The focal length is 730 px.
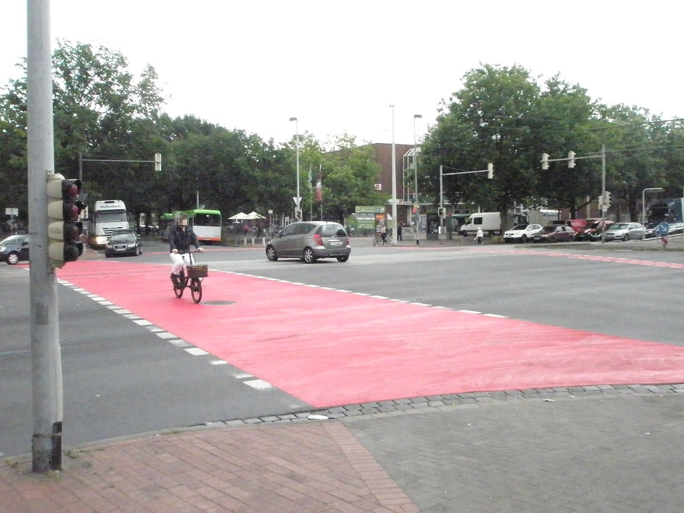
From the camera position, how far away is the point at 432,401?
709 centimetres

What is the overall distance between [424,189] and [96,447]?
61.4 metres

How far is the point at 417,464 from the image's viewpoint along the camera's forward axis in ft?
16.8

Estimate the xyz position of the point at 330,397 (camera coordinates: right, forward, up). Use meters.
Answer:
(-0.11, 7.21, -1.39)

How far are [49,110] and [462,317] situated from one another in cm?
925

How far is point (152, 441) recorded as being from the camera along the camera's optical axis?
5.60 meters

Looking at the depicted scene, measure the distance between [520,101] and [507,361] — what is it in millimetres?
55217

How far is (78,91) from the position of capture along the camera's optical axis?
51625 mm

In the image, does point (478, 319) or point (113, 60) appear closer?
point (478, 319)

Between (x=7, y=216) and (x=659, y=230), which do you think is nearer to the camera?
(x=659, y=230)

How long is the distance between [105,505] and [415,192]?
63.2 metres

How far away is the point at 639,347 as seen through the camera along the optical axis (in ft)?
33.2

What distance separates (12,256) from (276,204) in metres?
32.6

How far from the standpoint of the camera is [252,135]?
2569 inches

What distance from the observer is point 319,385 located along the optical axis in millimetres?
7754

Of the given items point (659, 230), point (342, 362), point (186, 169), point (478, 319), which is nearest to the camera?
point (342, 362)

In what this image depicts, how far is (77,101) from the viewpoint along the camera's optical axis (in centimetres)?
5147

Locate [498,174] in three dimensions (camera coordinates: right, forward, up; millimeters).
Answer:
(12950, 60688, 6820)

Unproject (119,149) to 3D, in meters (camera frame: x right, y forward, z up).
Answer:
(-15.70, 51.88, 7.53)

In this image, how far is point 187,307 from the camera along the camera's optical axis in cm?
1455

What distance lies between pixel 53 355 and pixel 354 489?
7.50 feet

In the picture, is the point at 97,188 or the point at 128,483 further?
the point at 97,188

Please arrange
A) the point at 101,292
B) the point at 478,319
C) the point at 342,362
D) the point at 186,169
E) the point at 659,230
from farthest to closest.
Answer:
the point at 186,169
the point at 659,230
the point at 101,292
the point at 478,319
the point at 342,362
